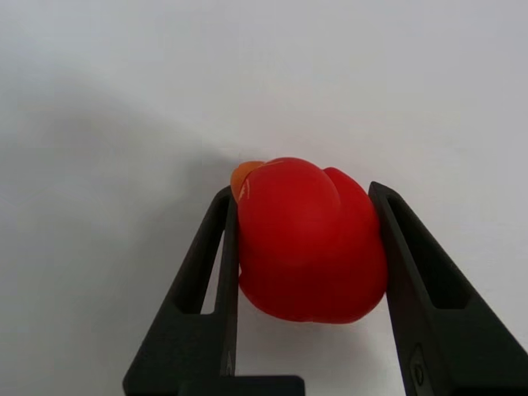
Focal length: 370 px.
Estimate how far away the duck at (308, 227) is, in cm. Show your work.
Physical size: about 4.5 cm
Edges: (302, 159), (317, 322)
Apparent size = sqrt((317 - 302)^2 + (322 - 159)^2) = 164 px
Distance from the camera = focal length * physical size / apparent size = 370 * 4.5 / 164 = 10.2 cm
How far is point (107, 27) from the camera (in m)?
0.16
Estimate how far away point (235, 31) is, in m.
0.16
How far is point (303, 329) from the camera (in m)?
0.14
